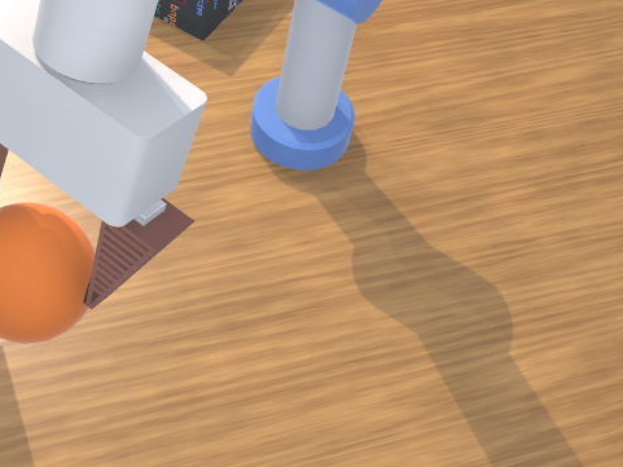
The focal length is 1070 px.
> If I'm looking through this camera, how far away is the surface at <378, 305>? Give it in inches. Number only.
33.7
> What is the distance between the camera and the surface at <424, 206>? Give it in inches. Number only.
36.3
> Estimate the camera's range to the surface at <319, 162>. Give it in inches. Number only.
36.1
> How far does the camera sit from the surface at <422, 162>? Give it in inches. Number only.
37.5
> Is the surface at <180, 228> nearer to the camera than the surface at <475, 307>, or the other way round?
surface at <180, 228>
> Please report the distance between the lens and the surface at <169, 14>. Give it in inches. Number only.
39.2
